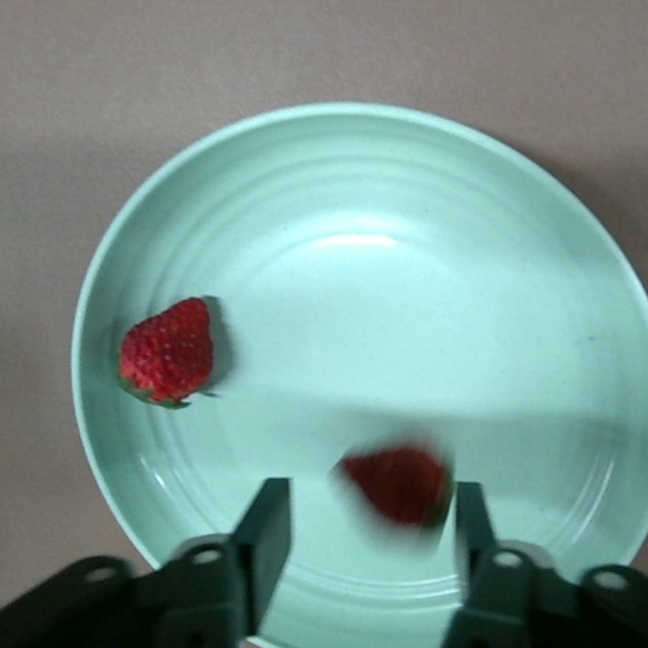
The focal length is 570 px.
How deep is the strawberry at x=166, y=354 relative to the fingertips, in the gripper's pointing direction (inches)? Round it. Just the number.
1
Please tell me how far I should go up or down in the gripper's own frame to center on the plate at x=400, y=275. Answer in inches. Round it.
3 up
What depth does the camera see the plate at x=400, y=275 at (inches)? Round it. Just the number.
8
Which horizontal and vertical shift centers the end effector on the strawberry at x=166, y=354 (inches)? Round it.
3 to the left and 2 up
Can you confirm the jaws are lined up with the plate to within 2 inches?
No.
